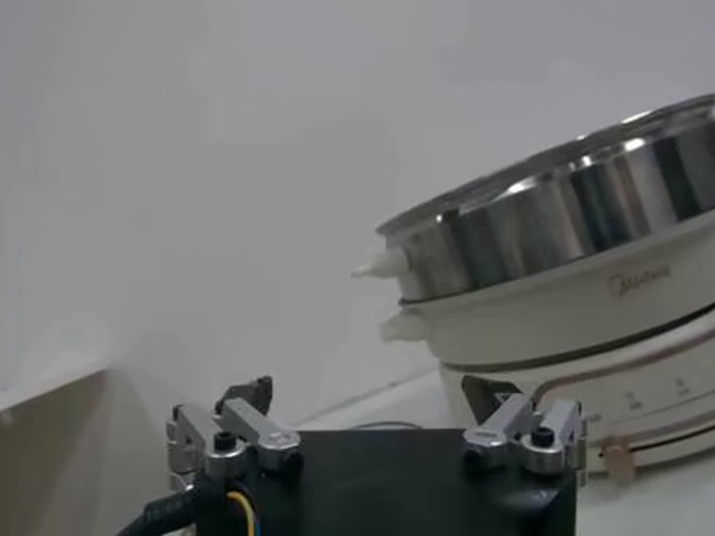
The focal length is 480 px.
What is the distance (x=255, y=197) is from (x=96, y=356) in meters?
0.353

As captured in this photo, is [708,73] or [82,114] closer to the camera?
[82,114]

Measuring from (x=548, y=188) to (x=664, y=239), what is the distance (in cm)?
7.7

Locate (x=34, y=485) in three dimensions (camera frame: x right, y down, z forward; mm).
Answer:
(-506, 340, 724)

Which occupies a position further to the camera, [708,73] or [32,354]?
[708,73]

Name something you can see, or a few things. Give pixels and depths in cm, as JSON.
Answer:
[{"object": "steamer", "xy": [573, 204], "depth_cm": 30.9}]

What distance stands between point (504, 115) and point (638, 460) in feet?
2.002

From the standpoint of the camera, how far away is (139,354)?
2.435 feet

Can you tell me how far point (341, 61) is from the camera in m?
0.764

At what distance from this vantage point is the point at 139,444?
74.3 cm

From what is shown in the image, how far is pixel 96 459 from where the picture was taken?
2.413 feet

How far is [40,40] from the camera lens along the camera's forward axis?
0.723 meters

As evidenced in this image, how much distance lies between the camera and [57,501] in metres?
0.728

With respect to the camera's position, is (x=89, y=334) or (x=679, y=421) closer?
(x=679, y=421)

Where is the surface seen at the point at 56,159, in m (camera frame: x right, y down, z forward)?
(-0.471, -0.169, 0.730)

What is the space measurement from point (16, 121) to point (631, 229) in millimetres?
843

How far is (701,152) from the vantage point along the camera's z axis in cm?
31.8

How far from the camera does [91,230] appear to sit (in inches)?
28.94
